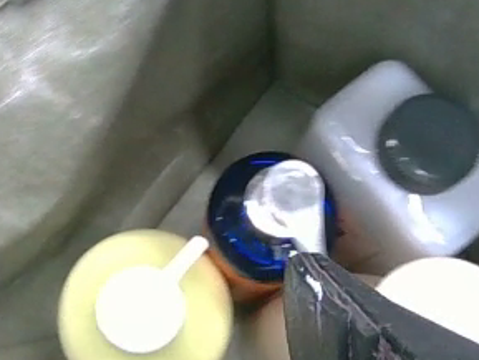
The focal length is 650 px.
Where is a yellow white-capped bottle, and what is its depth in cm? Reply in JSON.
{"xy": [145, 317], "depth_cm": 22.8}
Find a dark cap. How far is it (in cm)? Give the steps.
Position in the image: (411, 168)
Edge pixels: (392, 180), (465, 108)
Apparent size = √((465 - 392)² + (180 - 108)²) = 103 px
True size ≈ 3.7 cm
Depth = focal length · true size / apparent size = 650 · 3.7 / 103 = 23.3 cm
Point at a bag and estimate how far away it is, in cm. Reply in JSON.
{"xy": [62, 118], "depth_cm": 20.6}
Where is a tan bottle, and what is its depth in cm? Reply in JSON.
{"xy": [270, 347], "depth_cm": 28.6}
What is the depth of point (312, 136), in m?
0.259
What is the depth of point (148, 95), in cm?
24.2
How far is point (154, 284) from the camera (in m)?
0.230
